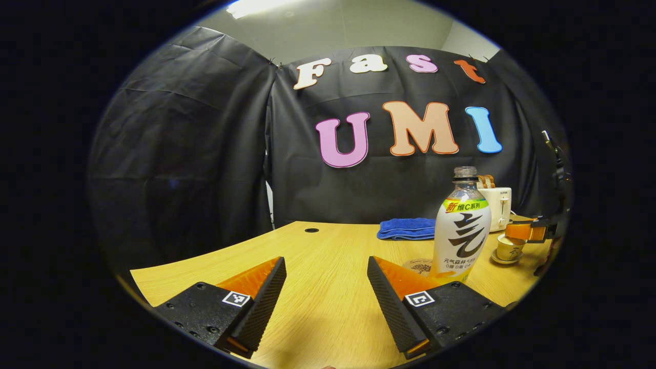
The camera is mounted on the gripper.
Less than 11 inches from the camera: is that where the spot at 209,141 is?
no
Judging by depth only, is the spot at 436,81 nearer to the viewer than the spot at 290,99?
yes
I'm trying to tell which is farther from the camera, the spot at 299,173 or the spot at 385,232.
the spot at 299,173
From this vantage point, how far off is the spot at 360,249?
about 16.4 inches
